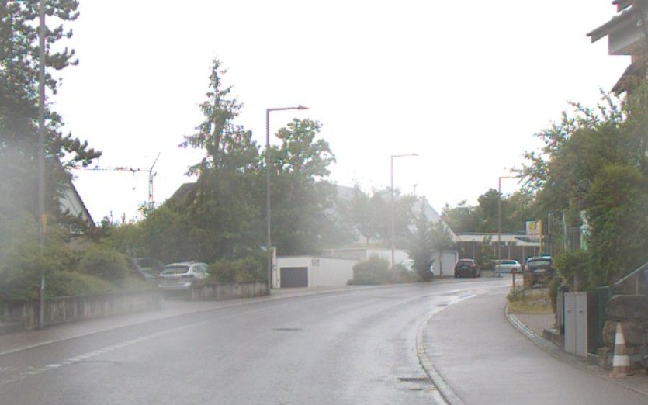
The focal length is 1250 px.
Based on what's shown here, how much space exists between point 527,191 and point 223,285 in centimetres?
2786

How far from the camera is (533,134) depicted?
23652 mm

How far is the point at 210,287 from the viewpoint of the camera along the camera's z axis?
4957cm

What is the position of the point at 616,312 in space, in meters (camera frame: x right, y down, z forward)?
(4.51, 1.62, 19.46)

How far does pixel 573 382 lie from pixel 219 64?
44.4m

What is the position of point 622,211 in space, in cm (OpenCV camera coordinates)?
(510, 15, 2173)

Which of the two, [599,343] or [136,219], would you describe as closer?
[599,343]

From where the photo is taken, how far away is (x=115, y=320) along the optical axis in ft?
117

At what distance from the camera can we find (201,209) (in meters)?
58.5

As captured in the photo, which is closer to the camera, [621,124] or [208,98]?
[621,124]

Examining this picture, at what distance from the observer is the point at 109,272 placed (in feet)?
124

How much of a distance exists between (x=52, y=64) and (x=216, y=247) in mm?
24031

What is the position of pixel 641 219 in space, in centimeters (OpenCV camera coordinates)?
(530, 28, 2118)

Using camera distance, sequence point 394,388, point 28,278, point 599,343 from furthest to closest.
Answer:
point 28,278, point 599,343, point 394,388

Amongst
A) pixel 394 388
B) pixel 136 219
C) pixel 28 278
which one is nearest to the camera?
pixel 394 388

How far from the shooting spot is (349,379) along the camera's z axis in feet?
62.4

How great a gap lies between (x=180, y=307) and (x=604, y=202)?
77.8ft

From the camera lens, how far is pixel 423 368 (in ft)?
70.2

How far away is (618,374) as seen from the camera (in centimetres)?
1805

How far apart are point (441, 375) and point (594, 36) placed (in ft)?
92.7

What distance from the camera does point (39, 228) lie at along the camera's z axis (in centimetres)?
3161

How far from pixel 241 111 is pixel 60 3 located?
77.9 ft

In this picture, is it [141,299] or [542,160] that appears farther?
[141,299]
